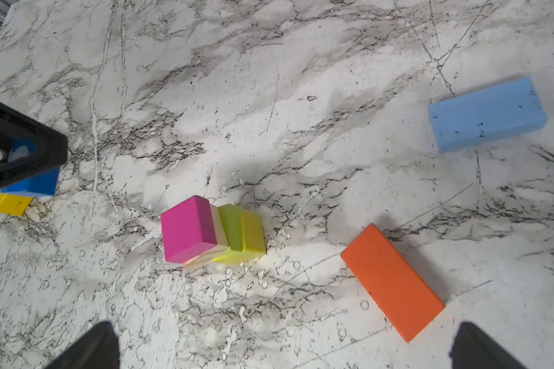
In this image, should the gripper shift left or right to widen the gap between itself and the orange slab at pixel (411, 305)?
left
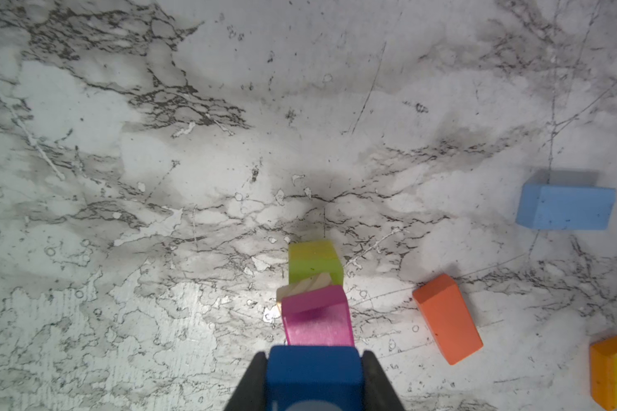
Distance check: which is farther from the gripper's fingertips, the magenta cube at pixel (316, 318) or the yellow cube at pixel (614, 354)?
the yellow cube
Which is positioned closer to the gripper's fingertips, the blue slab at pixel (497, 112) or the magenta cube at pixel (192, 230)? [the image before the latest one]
the magenta cube
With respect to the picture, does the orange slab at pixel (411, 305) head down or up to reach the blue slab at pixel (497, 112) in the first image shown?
up
